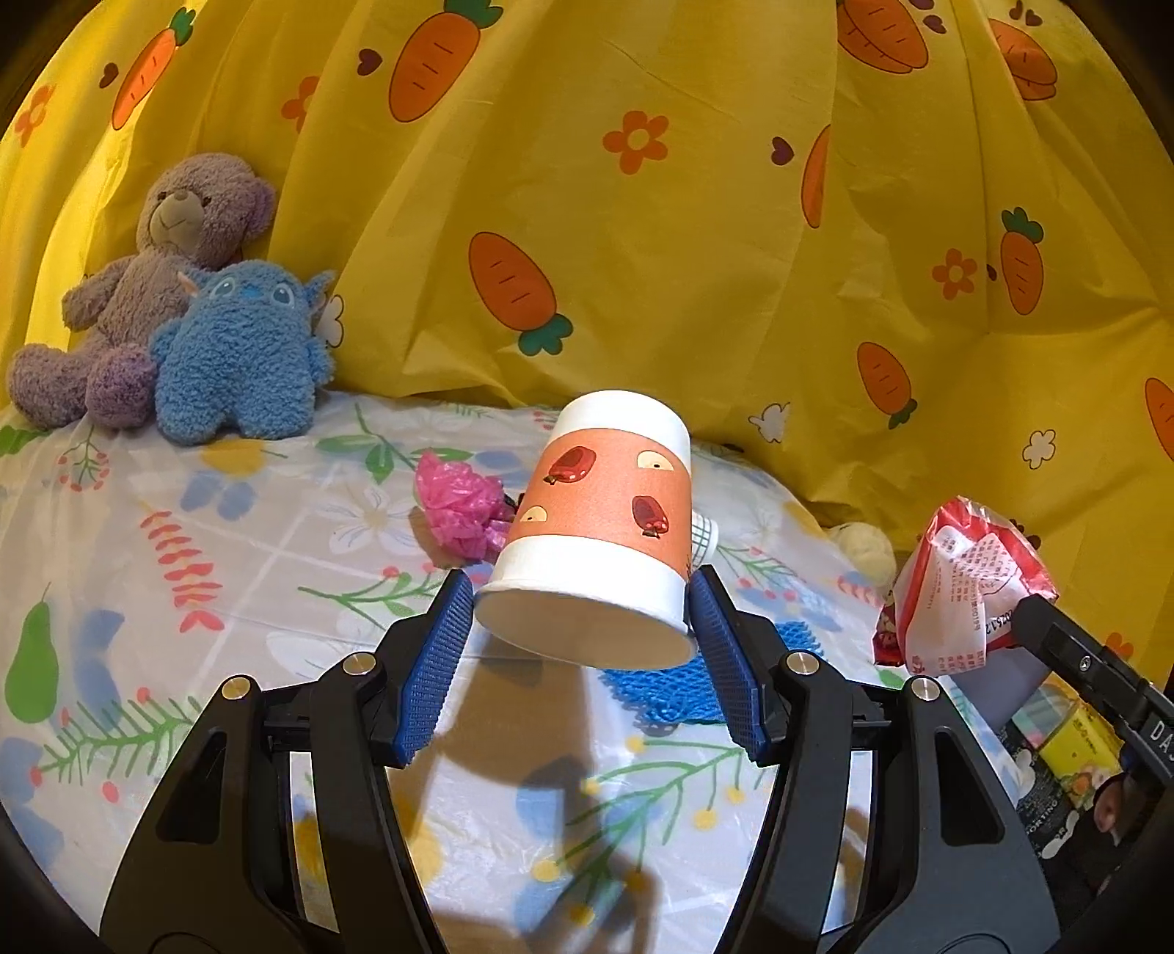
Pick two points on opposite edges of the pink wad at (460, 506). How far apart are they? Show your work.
Real size ≈ 5.4 cm
Edges: (445, 549), (473, 470)
Apparent size = √((473 − 445)² + (549 − 470)²) = 84 px
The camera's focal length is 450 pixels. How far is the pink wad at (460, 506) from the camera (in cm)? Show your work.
Depth = focal length × real size ÷ apparent size = 450 × 5.4 ÷ 84 = 28.9 cm
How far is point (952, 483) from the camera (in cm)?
55.7
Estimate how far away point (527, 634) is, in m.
0.12
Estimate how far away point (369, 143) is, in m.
0.34
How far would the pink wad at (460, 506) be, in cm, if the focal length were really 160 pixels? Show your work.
Depth = focal length × real size ÷ apparent size = 160 × 5.4 ÷ 84 = 10.3 cm
